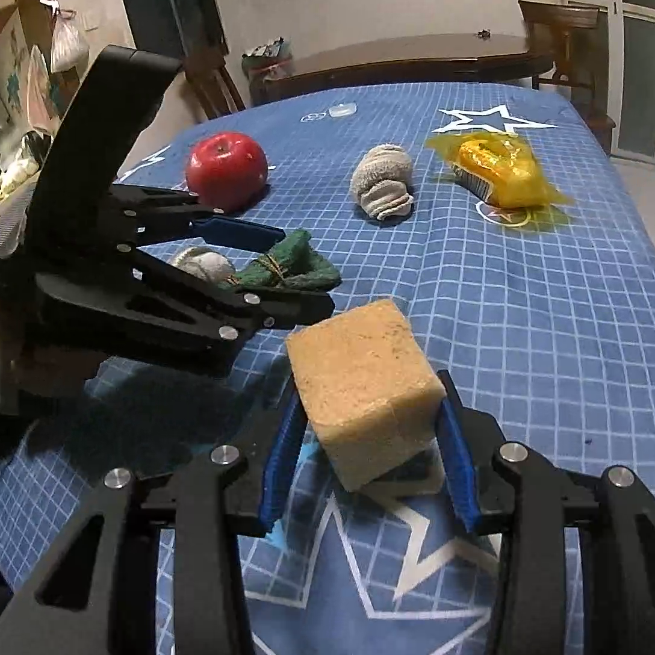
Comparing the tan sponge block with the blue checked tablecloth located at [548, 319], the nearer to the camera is the tan sponge block.
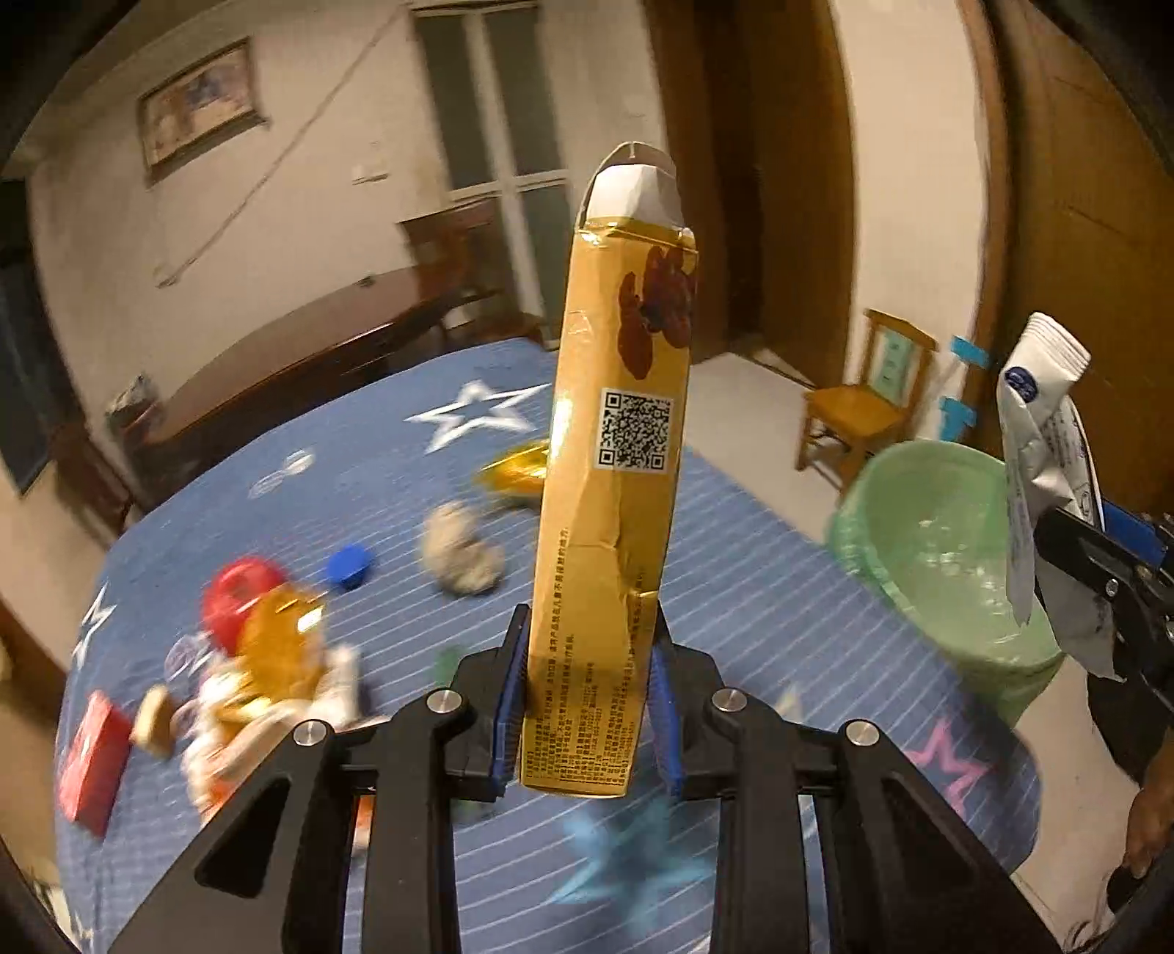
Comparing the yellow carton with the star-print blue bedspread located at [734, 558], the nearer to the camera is the yellow carton.
